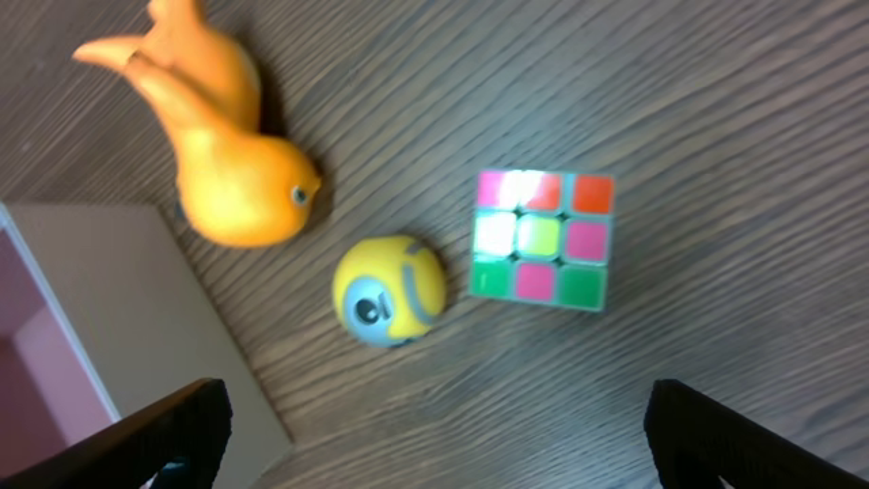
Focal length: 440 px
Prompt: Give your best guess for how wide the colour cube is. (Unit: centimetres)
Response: approximately 5.4 cm

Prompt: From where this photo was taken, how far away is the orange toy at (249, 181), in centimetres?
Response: approximately 22.1 cm

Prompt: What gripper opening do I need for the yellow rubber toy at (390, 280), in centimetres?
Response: approximately 5.6 cm

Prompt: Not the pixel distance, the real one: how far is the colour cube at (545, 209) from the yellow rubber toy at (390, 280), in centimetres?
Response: approximately 7.6 cm

